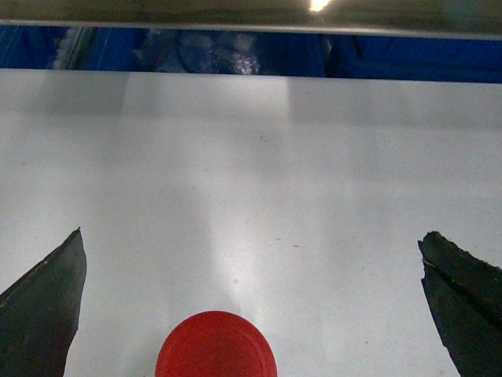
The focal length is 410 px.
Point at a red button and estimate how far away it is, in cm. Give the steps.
Pixel: (216, 357)
Endpoints: (158, 355), (273, 355)
Size in the image = 273 - 158 = 115 px
Physical size: about 3.6 cm
Distance = focal length * physical size / size in the image = 410 * 3.6 / 115 = 12.8 cm
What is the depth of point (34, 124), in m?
0.260
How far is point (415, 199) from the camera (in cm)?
23.5
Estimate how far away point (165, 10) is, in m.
0.191
